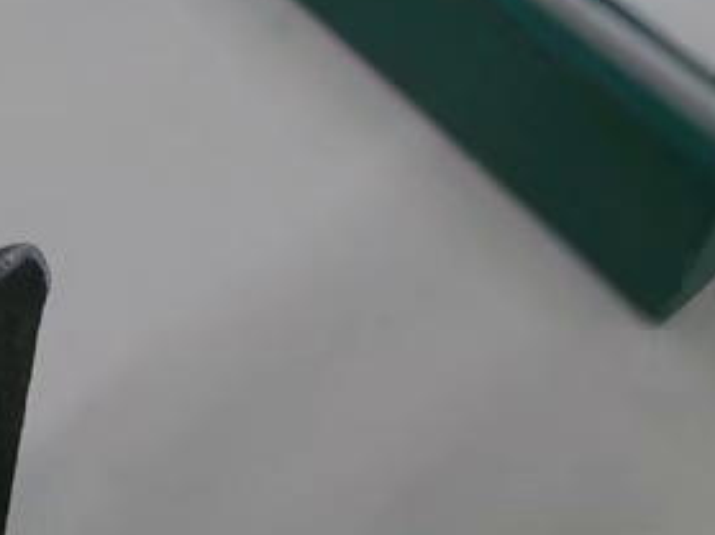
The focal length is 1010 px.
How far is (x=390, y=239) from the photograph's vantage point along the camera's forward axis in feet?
0.662

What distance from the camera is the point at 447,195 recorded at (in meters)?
0.205

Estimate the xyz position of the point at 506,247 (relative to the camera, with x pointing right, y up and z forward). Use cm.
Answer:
(2.9, 0.4, 19.9)

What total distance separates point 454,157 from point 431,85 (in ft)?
0.069

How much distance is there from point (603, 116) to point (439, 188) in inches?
2.21

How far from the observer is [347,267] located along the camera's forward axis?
0.200 meters

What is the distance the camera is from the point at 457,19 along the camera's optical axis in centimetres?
16.8

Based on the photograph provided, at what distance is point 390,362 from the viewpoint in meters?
0.190

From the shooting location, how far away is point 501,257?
0.651 feet

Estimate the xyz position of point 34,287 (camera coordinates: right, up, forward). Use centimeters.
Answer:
(-3.2, -0.2, 9.9)

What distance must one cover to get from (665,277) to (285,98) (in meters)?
0.090

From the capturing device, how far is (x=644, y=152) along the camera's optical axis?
15.3 centimetres

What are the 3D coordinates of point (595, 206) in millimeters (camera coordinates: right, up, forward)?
(41, 11, 176)

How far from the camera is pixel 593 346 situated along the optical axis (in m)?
0.188

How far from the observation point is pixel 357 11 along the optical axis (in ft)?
0.651
